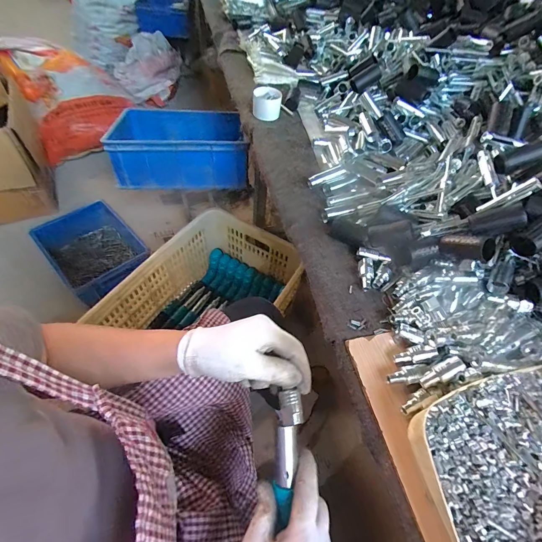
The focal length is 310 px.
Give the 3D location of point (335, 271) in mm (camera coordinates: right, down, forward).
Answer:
(100, 0, 491)

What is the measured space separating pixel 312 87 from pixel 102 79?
3.845ft

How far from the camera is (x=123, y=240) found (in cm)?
120.1

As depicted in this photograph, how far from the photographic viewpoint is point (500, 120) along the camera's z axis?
56.3 cm

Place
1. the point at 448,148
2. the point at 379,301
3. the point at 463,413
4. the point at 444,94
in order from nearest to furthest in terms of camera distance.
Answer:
the point at 463,413 → the point at 379,301 → the point at 448,148 → the point at 444,94

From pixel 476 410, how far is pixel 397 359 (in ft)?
0.313

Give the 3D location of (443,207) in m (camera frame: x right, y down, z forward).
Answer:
(0.278, -0.103, 0.506)

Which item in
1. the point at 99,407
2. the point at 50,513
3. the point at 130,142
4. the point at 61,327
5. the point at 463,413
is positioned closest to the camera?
the point at 50,513

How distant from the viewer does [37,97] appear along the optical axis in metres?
1.356

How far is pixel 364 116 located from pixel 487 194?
0.297 metres

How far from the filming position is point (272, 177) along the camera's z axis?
632 mm

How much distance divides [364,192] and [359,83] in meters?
0.310

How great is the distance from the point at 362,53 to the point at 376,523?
118.7 centimetres

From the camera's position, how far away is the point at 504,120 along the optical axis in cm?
56.2

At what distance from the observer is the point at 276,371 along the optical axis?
312mm

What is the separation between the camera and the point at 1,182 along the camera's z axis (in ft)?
3.629

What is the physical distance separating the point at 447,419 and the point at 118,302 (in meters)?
0.750

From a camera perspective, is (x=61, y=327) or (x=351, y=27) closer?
(x=61, y=327)

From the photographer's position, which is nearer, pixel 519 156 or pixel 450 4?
pixel 519 156

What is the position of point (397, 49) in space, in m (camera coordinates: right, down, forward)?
(0.322, -0.564, 0.800)

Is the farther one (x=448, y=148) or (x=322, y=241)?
(x=448, y=148)

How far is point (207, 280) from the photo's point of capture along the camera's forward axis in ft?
3.652

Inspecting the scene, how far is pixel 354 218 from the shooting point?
1.793 ft
